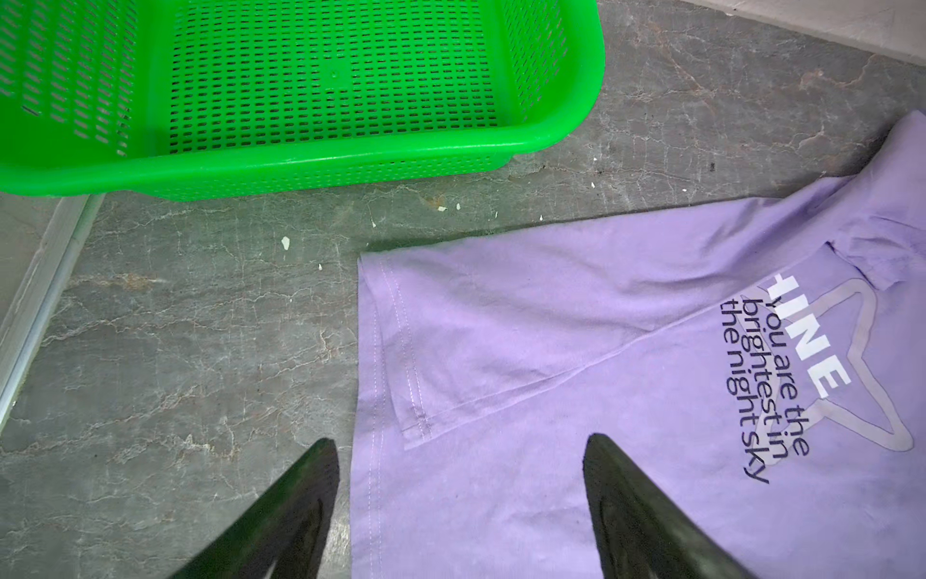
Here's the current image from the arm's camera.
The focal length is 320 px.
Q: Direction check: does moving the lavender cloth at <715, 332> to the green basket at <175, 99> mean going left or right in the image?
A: left
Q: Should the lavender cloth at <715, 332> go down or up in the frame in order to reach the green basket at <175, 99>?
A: up
